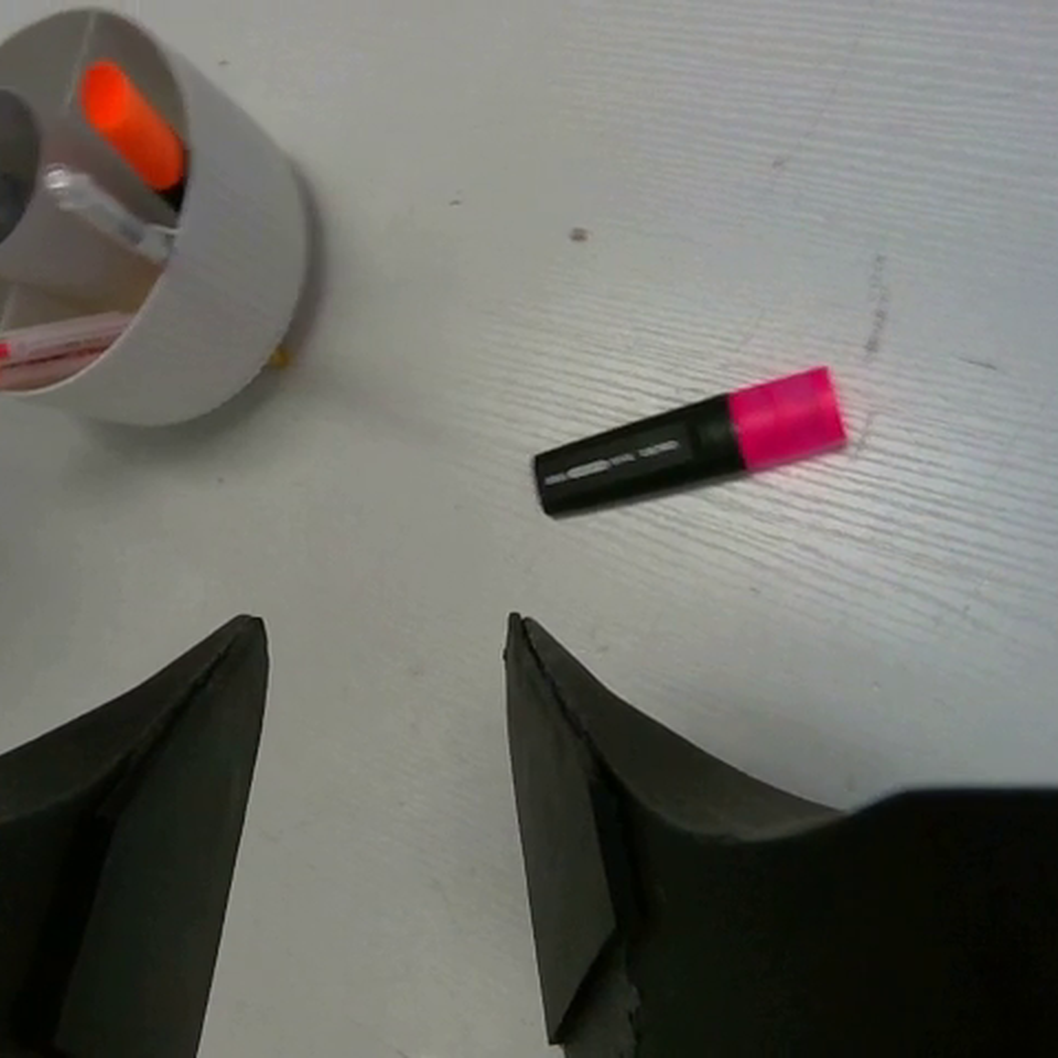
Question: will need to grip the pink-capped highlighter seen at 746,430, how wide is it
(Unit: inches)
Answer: 1.0 in

